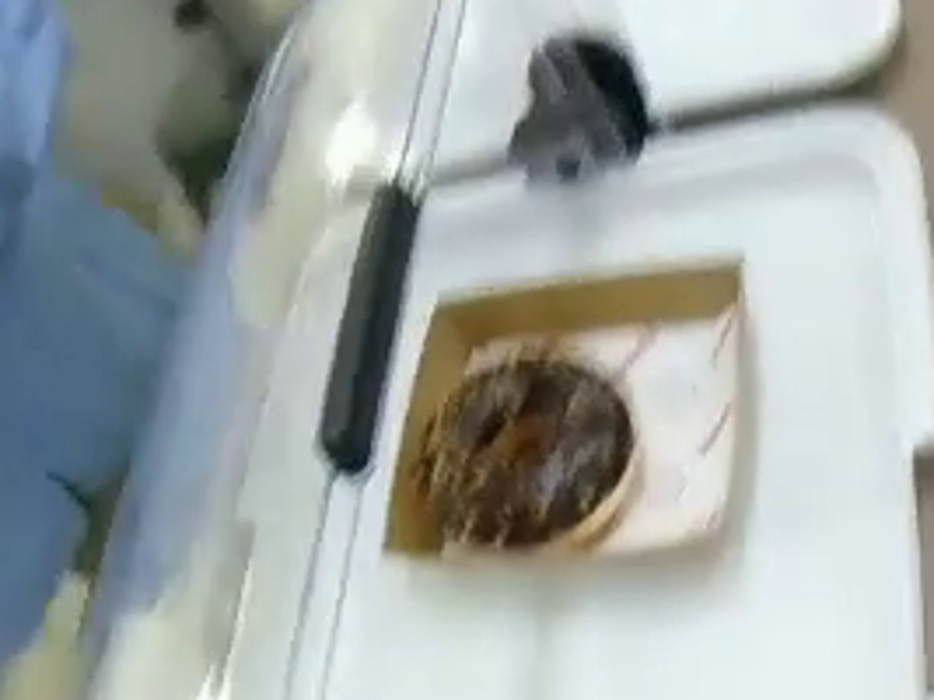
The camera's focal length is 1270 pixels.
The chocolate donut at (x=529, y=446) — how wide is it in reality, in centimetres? 9.0 cm.
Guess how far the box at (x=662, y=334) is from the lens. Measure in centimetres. 54.5 cm.
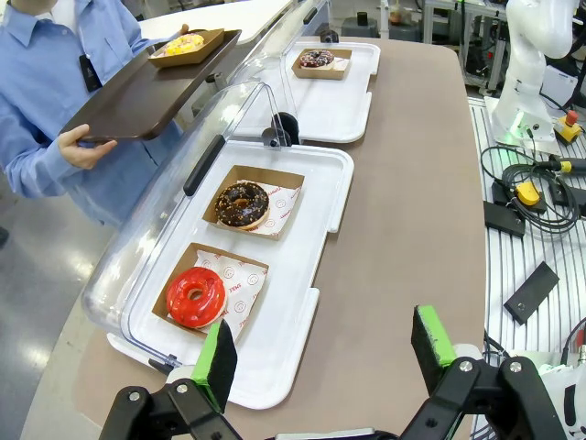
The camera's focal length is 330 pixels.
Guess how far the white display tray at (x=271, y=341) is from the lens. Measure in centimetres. 43.3 cm.
